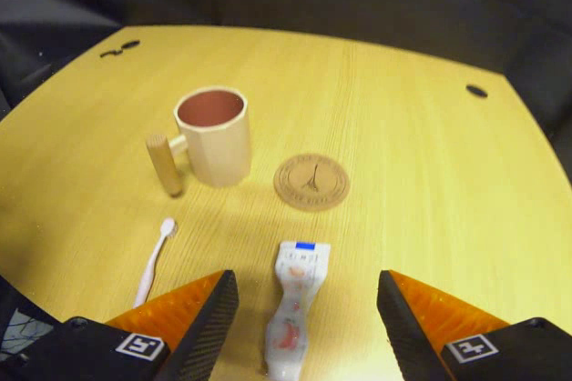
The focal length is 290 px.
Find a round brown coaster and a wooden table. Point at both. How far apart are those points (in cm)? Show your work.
Round brown coaster: at (311, 181), depth ≈ 34.1 cm
Wooden table: at (426, 196), depth ≈ 32.9 cm
Offset in the image plane ≈ 14.2 cm
Depth offset = 34.1 - 32.9 = 1.2 cm
Distance = √(offset in the image plane² + depth offset²) = √(14.2² + 1.2²) = 14.3 cm
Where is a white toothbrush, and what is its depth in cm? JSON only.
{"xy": [155, 259], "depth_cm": 24.7}
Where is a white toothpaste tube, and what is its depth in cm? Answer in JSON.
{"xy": [293, 306], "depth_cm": 20.7}
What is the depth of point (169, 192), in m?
0.293
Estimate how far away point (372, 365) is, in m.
0.183
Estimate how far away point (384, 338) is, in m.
0.204
